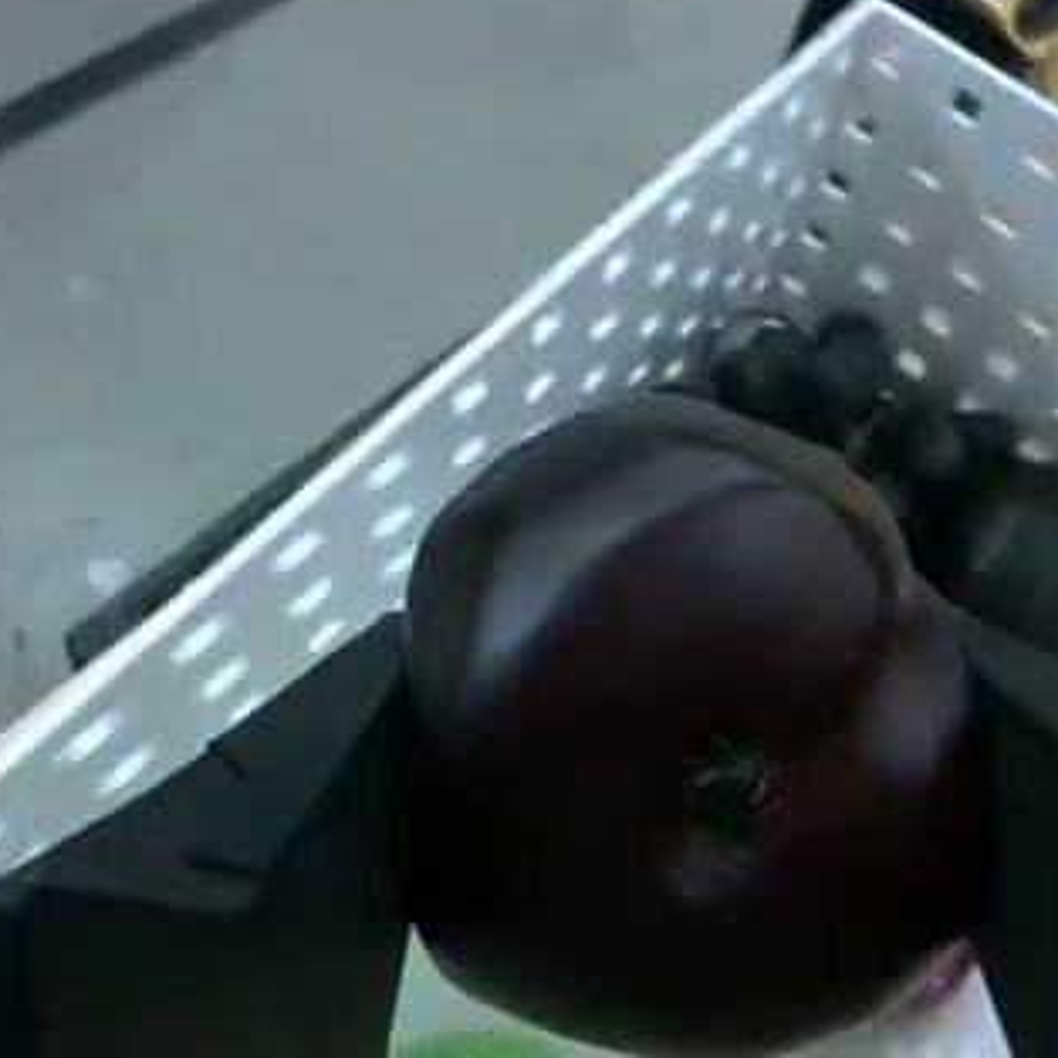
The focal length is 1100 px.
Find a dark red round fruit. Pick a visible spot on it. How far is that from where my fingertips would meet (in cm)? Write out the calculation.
Where the fingertips would meet: pixel (685, 651), depth ≈ 11.0 cm
Dark red round fruit: pixel (698, 799), depth ≈ 7.8 cm
Forward = object depth − fingertip depth = 7.8 − 11.0 = -3.2 cm
Right of the fingertips ≈ -0.2 cm
Down from the fingertips ≈ 0.5 cm
Total distance = √(forward² + right² + down²) = √((-3.2)² + (-0.2)² + 0.5²) = 3.2 cm
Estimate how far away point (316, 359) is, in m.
1.307
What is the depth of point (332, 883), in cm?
6.8
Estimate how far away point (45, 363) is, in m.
1.273
